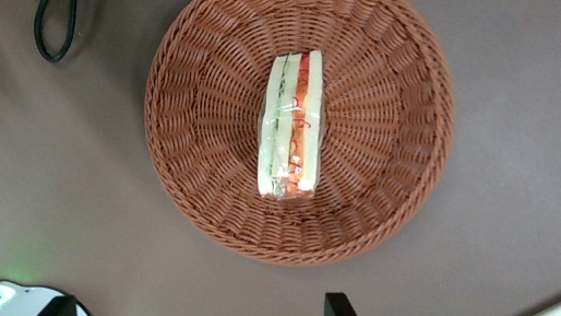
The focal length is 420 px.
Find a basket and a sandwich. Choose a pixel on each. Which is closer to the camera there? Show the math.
Basket: pixel (382, 110), depth ≈ 42.4 cm
Sandwich: pixel (290, 127), depth ≈ 36.4 cm
Comparison: 36.4 < 42.4
Closer to the camera: sandwich
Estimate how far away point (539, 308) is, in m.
0.47
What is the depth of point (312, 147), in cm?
35.4
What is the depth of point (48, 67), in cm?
48.6
